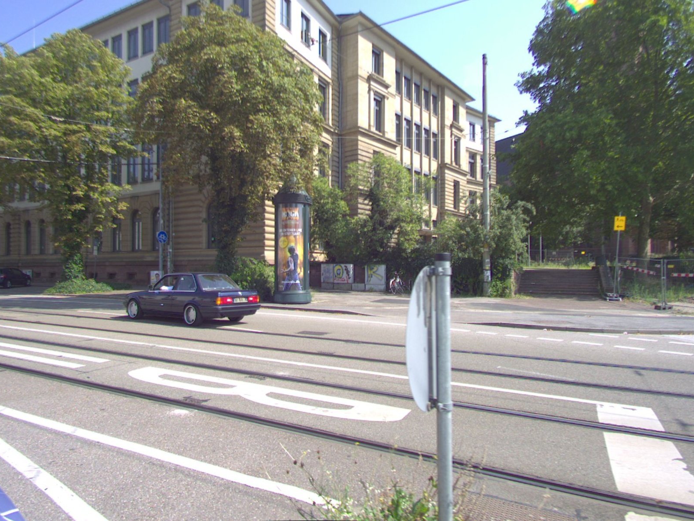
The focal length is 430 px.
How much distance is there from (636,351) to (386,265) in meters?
16.9

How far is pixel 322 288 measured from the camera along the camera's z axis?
85.1ft

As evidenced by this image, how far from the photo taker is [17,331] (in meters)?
9.60

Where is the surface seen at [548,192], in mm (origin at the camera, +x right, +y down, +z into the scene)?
(11895, -3949, 26570)

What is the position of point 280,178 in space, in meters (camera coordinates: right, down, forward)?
(-3.05, -3.67, 19.70)

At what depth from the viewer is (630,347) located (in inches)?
330

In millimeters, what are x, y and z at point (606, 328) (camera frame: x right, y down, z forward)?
(6316, 1603, 11047)

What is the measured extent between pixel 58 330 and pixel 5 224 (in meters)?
38.0

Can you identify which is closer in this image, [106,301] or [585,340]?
[585,340]

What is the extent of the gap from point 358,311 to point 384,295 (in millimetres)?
7828

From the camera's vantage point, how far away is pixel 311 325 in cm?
1130

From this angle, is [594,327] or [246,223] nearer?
[594,327]

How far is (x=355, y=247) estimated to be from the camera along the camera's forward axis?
25826mm

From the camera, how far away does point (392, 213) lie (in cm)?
2346

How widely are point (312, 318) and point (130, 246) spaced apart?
22621 millimetres

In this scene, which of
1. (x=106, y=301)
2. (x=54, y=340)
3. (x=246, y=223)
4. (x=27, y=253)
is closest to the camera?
(x=54, y=340)

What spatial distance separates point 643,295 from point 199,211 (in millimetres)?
24400

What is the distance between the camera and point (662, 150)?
29612 millimetres

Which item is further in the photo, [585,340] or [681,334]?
[681,334]

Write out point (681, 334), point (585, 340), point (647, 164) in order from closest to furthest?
point (585, 340) < point (681, 334) < point (647, 164)

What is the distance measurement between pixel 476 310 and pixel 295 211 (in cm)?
788

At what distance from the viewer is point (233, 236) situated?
1846cm

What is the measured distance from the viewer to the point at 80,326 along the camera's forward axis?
10.5 meters
